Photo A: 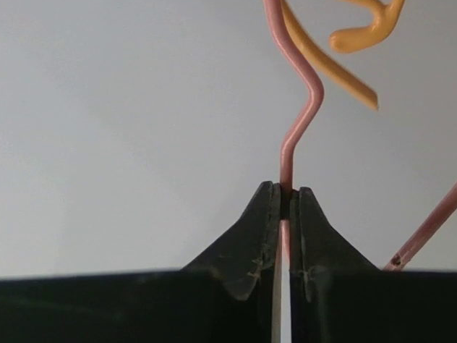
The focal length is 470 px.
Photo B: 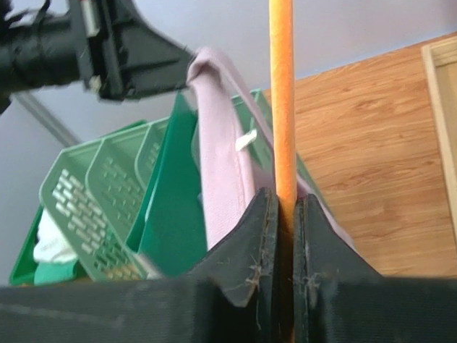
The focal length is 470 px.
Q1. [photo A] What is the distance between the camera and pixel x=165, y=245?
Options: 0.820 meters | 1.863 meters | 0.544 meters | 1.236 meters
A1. 0.544 meters

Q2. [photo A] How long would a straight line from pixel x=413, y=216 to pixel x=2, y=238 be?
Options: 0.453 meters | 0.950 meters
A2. 0.453 meters

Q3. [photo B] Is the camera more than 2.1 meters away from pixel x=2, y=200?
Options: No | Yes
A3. No

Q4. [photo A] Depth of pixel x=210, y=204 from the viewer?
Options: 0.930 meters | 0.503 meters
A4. 0.503 meters

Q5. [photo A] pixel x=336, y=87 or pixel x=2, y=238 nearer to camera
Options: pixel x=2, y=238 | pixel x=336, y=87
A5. pixel x=336, y=87

